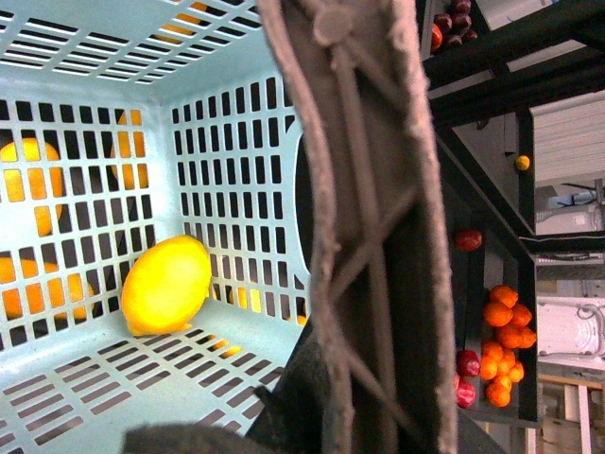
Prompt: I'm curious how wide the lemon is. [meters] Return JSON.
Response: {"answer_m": 0.071}

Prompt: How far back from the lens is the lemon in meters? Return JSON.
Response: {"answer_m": 0.303}

